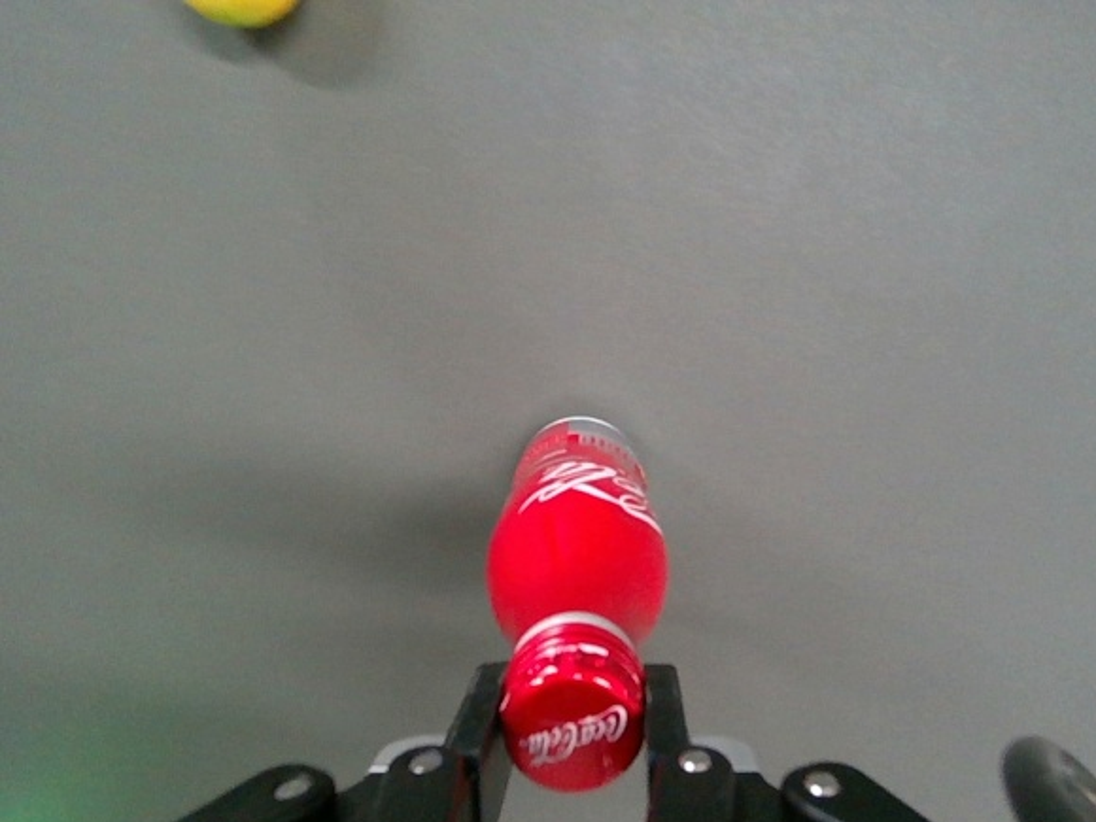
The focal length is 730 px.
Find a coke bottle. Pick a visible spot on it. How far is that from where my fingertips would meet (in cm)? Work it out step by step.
Where the fingertips would meet: pixel (567, 704), depth ≈ 15.5 cm
Coke bottle: pixel (577, 556), depth ≈ 17.0 cm
Ahead = object depth − fingertip depth = 17.0 − 15.5 = 1.5 cm
Right of the fingertips ≈ 0.1 cm
Down from the fingertips ≈ -3.0 cm
Total distance = √(ahead² + right² + down²) = √(1.5² + 0.1² + (-3.0)²) = 3.4 cm
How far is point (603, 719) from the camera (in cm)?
12.6
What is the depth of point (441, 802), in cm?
10.6
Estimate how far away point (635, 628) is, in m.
0.171
